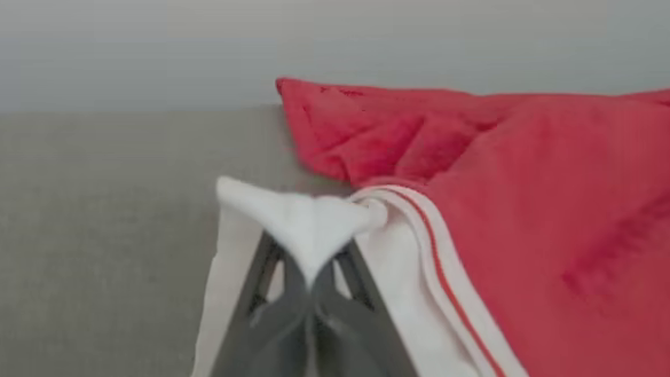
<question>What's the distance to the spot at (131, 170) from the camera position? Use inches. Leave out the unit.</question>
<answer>12.6</answer>
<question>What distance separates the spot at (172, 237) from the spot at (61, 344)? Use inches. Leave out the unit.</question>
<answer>3.0</answer>
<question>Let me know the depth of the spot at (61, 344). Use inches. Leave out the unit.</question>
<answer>10.7</answer>
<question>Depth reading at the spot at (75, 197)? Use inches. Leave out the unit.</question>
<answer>12.9</answer>
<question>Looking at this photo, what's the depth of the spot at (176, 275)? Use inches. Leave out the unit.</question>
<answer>11.7</answer>
